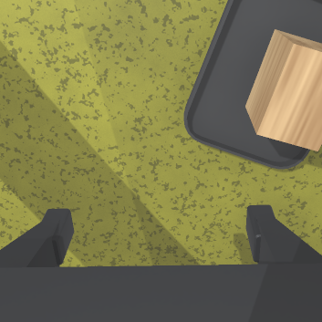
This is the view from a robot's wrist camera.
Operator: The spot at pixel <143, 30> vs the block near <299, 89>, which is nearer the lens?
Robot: block near <299, 89>
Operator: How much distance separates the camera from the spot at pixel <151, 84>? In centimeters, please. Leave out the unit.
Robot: 29.1
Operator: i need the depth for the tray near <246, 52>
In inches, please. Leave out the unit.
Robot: 10.7
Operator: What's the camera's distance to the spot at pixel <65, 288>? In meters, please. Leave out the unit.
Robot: 0.079
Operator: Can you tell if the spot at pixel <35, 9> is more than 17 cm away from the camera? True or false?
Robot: True.
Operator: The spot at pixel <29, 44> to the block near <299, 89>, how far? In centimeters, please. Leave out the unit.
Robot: 19.0
